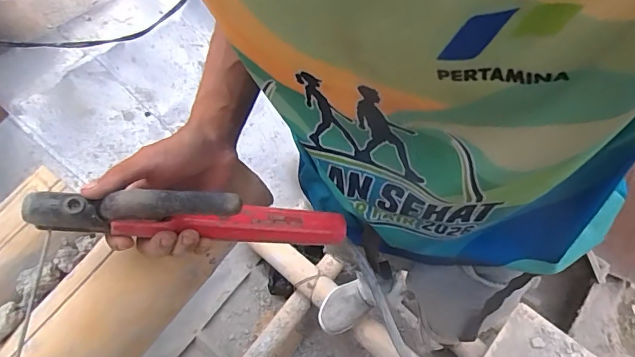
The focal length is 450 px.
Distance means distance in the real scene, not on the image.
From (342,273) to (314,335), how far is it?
0.269m

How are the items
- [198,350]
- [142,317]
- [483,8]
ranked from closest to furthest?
[483,8]
[142,317]
[198,350]

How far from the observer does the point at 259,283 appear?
1497 mm

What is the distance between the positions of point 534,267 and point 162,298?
1.121ft

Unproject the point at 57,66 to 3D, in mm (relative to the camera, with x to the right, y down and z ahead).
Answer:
(-654, -282, 1123)

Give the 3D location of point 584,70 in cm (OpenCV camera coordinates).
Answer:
(10.0, -4.0, 16.6)

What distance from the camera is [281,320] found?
135.1cm

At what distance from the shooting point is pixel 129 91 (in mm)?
1208

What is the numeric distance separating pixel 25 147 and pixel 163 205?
2.985ft

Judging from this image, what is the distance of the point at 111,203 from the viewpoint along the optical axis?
342mm

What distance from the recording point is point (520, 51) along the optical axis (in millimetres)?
171

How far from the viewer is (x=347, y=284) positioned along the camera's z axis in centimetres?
128.3

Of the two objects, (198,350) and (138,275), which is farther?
(198,350)

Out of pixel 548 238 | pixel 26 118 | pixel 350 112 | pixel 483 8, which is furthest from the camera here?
pixel 26 118

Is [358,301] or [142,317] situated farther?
[358,301]

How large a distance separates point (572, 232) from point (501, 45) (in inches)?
10.09

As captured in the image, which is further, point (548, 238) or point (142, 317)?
point (142, 317)

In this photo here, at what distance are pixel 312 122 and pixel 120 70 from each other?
1.055 m

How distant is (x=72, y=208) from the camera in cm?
34.9

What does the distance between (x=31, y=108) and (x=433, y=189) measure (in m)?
1.122

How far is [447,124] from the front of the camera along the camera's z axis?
0.237 m

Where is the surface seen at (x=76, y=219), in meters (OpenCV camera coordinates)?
(-0.189, 0.032, 0.350)

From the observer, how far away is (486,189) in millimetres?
258
